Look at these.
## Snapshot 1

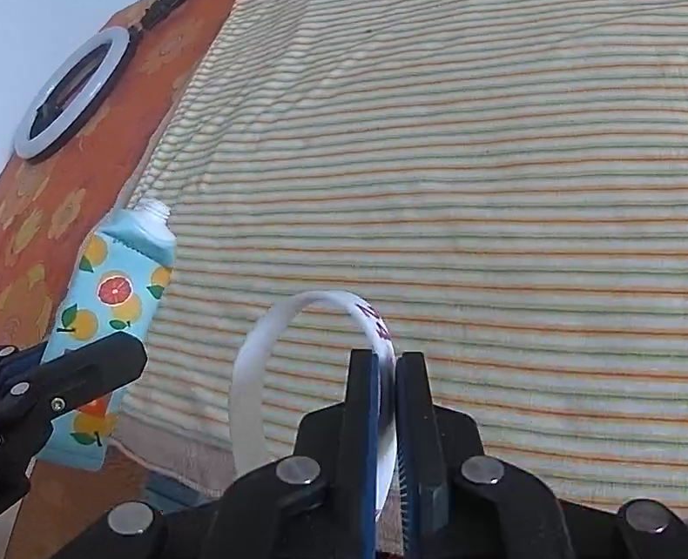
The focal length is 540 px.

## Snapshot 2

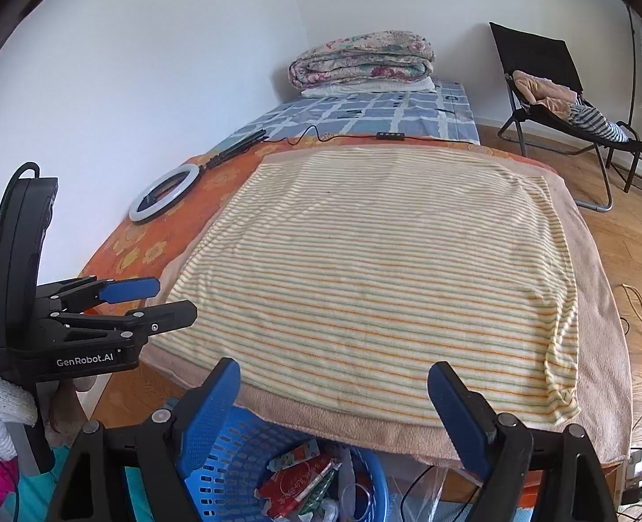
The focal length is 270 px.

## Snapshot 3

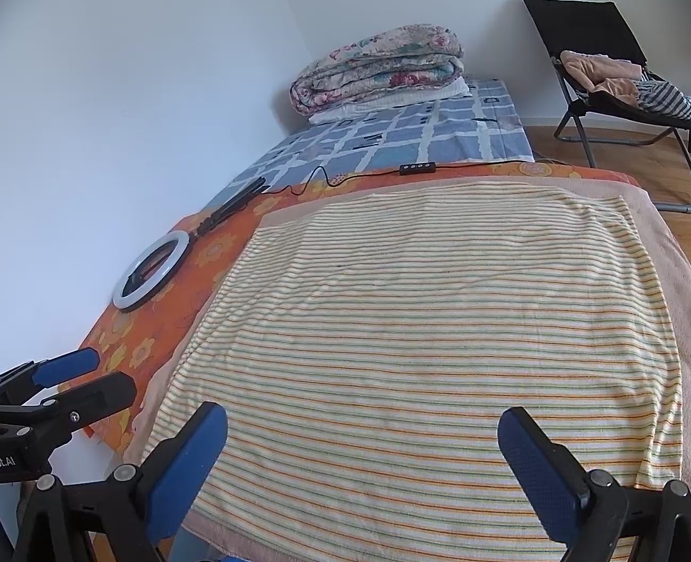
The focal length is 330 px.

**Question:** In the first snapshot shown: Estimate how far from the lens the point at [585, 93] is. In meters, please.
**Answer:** approximately 0.271 m

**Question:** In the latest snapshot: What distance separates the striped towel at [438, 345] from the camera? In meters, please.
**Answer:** approximately 0.284 m

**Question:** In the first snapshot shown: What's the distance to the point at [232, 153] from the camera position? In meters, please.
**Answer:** approximately 0.391 m

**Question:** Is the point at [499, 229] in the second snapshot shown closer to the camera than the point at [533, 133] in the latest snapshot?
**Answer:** yes

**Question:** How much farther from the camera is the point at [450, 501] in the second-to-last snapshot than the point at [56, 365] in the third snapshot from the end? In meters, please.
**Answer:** 0.147 m

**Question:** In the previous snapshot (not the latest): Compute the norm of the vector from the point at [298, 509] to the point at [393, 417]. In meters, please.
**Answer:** approximately 0.303 m

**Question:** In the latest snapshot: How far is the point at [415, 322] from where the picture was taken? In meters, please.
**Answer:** approximately 0.312 m

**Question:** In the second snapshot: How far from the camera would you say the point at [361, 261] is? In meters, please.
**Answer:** approximately 0.330 m

